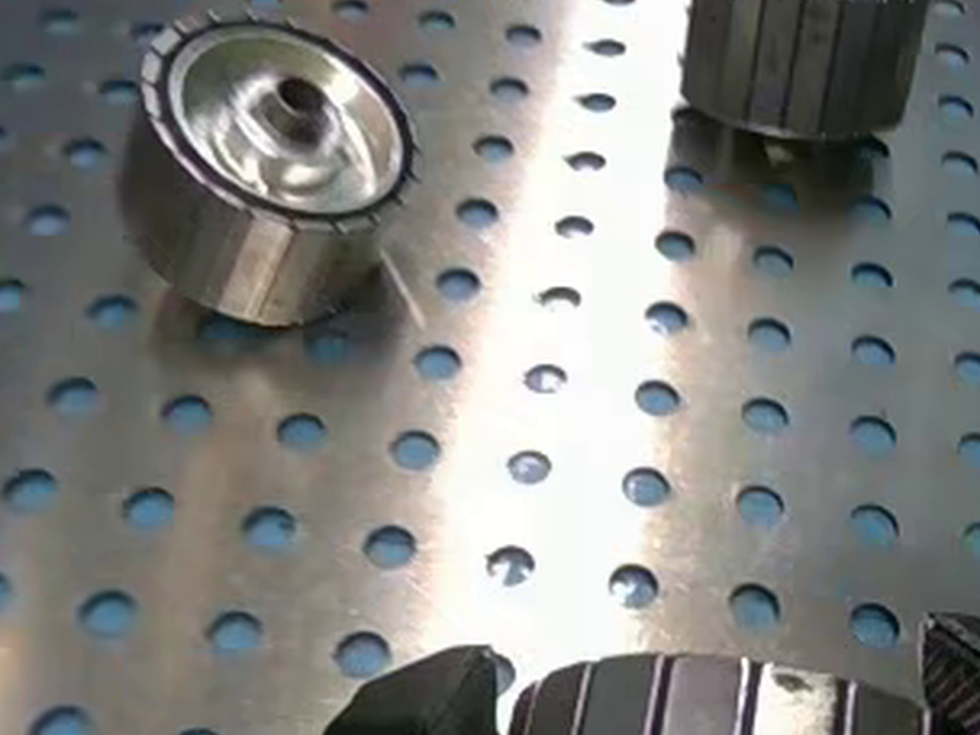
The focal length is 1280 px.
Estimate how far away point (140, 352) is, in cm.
20.1
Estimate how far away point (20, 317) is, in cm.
20.2
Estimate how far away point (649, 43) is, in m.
0.249
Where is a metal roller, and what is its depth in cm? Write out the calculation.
Location: (804, 33)
Opposite edges: (690, 17), (915, 62)
Span in the image = sqrt((915 - 690)^2 + (62 - 17)^2) = 229 px
Actual span ≈ 3.9 cm
Distance from the camera = focal length * actual span / span in the image = 1280 * 3.9 / 229 = 21.8 cm
